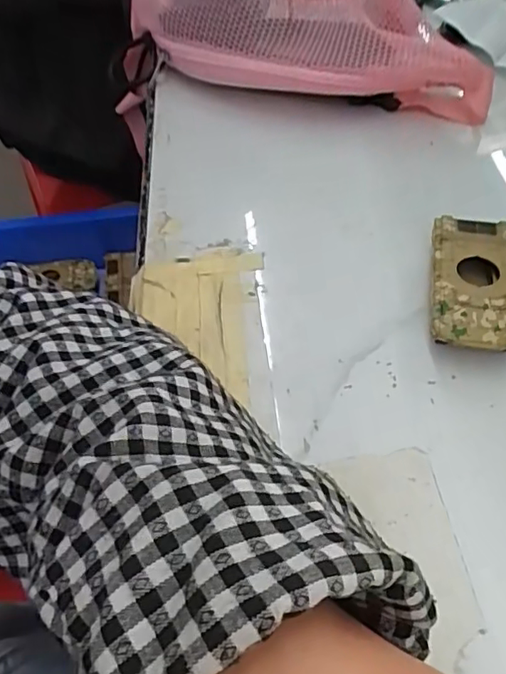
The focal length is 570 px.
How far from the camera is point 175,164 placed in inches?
18.83

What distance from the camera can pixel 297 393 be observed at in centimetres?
30.2

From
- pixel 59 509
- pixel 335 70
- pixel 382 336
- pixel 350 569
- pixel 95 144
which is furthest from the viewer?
pixel 95 144

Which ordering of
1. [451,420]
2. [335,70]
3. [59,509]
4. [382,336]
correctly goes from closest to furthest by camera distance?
1. [59,509]
2. [451,420]
3. [382,336]
4. [335,70]

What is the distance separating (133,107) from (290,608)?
0.667 meters

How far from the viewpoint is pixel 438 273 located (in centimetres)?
32.0

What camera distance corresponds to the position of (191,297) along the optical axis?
0.353 metres

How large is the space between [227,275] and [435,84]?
24.4cm

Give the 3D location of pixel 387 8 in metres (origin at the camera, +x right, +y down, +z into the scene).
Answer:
(0.108, -0.258, 0.474)

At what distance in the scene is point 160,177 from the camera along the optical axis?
0.470 m

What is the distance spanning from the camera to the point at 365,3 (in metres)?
0.479

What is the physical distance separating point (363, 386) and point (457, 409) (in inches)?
2.02

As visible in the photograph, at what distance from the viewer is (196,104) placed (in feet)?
1.647

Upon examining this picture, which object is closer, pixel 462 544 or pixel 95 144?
pixel 462 544

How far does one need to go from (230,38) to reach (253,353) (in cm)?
29.4

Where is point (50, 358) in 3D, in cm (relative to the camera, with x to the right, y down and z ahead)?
(-7.8, 0.9, 23.4)

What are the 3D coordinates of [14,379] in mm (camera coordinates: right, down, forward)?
(-93, 18, 236)

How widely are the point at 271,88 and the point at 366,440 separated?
12.55 inches

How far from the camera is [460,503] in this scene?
0.834 ft

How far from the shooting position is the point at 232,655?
11.3cm

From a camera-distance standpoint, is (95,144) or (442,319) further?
(95,144)

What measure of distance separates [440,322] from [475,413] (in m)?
0.052

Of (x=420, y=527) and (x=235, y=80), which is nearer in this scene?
(x=420, y=527)
